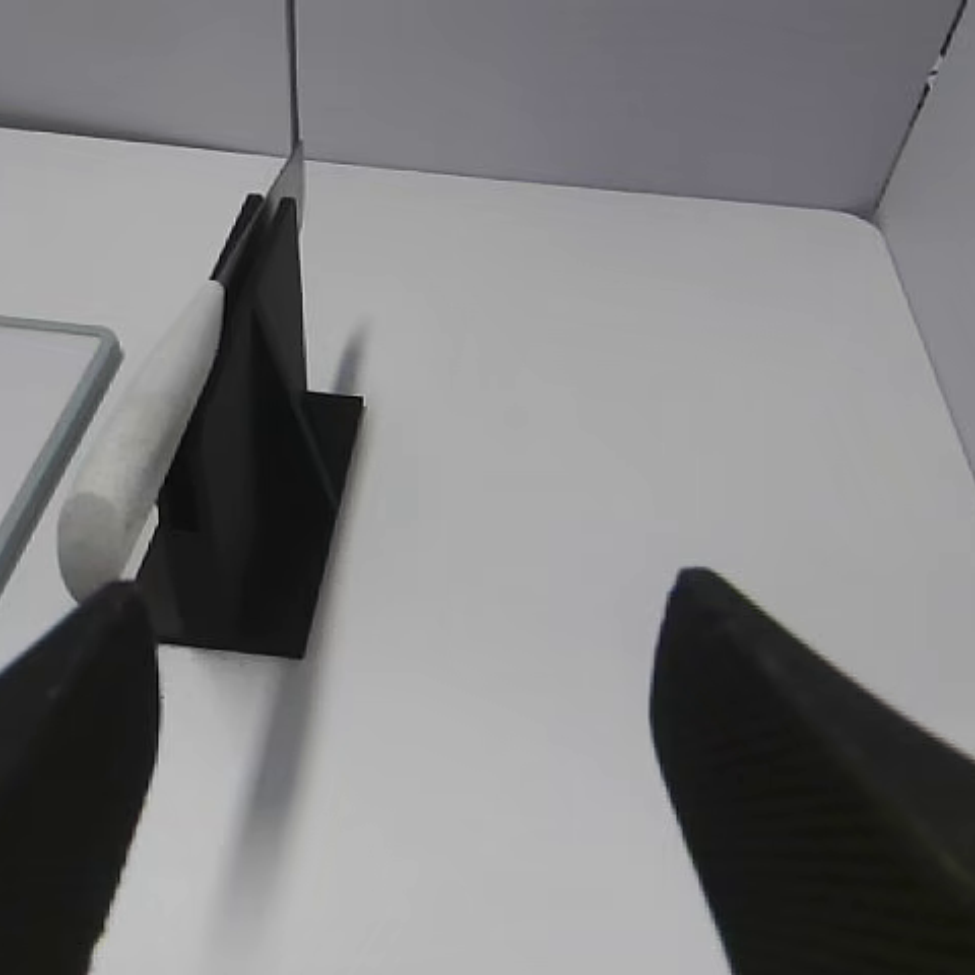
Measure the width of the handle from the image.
2.1 centimetres
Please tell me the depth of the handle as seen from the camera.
27.4 centimetres
